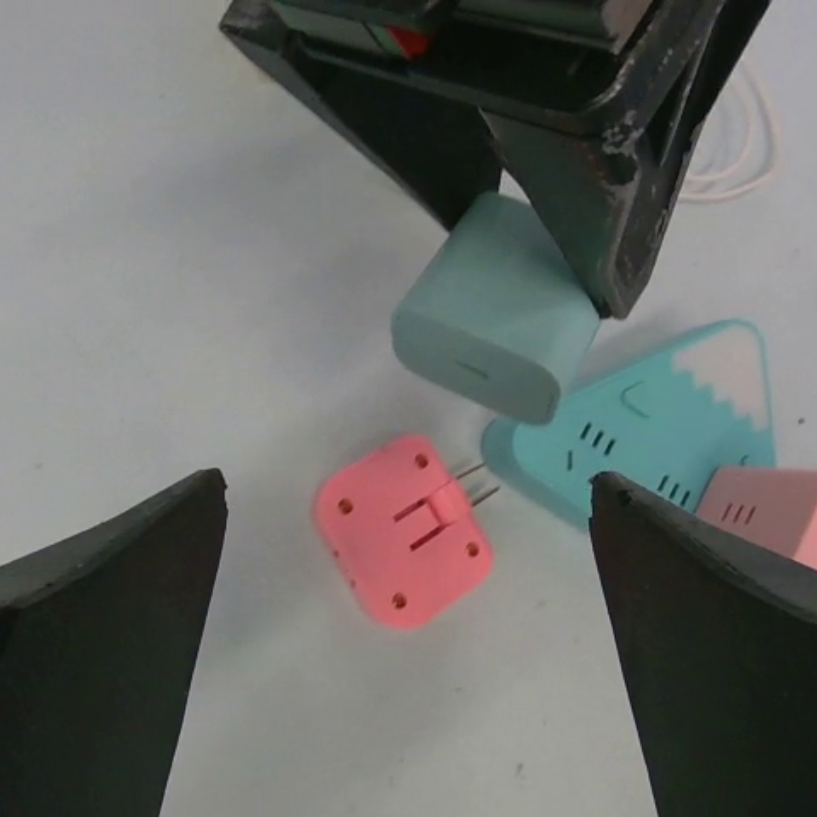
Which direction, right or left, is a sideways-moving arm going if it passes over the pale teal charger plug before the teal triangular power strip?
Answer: Right
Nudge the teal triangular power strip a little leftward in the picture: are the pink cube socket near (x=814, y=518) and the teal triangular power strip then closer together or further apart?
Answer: Further apart
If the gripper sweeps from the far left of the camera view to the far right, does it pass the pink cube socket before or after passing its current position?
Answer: After
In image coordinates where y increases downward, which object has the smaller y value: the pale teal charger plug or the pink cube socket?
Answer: The pale teal charger plug
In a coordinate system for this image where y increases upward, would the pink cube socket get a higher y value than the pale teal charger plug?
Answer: No
